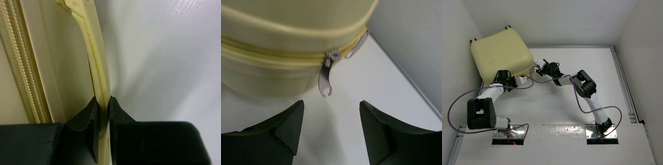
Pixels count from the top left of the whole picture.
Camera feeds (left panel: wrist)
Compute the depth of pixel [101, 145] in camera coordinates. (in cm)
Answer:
11.6 cm
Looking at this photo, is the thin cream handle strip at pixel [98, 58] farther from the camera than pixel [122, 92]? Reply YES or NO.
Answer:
NO
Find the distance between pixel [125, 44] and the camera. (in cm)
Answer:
16.5 cm
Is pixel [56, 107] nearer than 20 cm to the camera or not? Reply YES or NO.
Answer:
YES
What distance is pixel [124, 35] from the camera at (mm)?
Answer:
161 mm
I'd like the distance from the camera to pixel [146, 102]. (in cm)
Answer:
18.0 cm
